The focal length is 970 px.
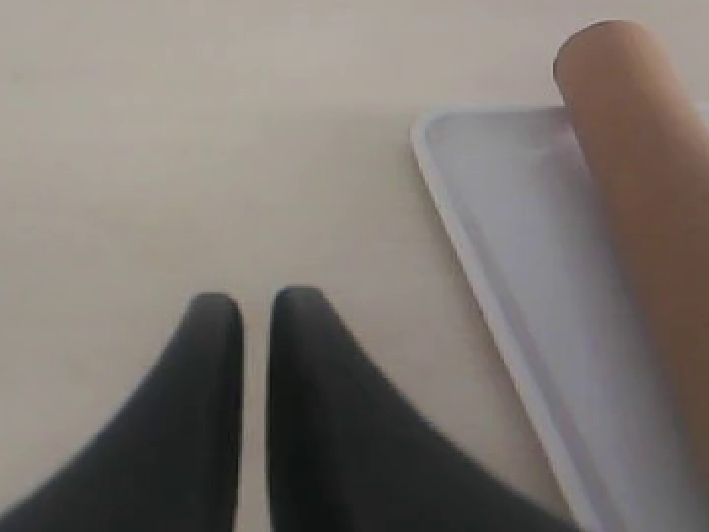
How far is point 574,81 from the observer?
46.6cm

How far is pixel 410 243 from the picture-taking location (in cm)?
41.6

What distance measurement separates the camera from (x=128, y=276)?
1.239ft

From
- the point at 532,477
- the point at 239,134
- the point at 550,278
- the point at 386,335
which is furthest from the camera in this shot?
the point at 239,134

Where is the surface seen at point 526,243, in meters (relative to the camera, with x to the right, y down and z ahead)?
(0.073, -0.010, 0.426)

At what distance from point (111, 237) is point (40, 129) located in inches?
3.46

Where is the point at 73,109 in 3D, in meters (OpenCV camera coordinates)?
(-0.137, -0.076, 0.460)

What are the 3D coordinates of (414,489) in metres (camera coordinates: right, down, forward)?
(0.004, 0.016, 0.076)

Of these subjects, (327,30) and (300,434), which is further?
(327,30)

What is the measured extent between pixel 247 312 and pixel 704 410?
0.258m

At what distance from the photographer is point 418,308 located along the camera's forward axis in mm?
387

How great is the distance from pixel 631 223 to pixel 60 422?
229 millimetres

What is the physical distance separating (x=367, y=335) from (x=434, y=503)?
298 millimetres

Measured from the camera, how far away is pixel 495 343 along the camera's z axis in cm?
37.8

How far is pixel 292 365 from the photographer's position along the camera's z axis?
0.098 meters

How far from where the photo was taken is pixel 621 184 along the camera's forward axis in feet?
1.338

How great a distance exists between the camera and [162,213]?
16.09 inches

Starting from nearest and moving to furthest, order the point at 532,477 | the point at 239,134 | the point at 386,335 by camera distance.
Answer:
the point at 532,477, the point at 386,335, the point at 239,134

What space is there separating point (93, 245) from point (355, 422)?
32.0 cm

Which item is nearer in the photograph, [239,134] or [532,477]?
[532,477]

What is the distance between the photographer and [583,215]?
446mm

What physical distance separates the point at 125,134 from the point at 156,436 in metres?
0.385

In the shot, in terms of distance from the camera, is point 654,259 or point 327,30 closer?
point 654,259
